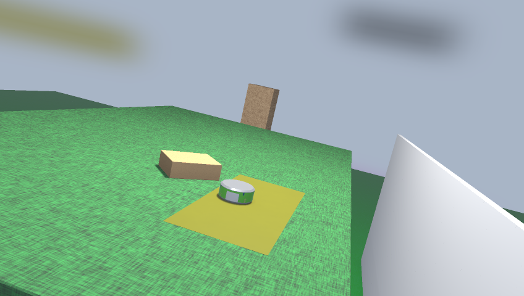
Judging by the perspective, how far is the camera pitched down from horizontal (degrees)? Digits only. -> 10
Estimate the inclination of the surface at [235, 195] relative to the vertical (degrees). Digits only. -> 0
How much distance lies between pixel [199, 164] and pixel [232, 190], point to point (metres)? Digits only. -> 0.16
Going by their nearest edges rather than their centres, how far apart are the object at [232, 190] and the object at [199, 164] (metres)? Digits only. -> 0.09
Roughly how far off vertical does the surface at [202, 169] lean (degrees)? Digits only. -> 0
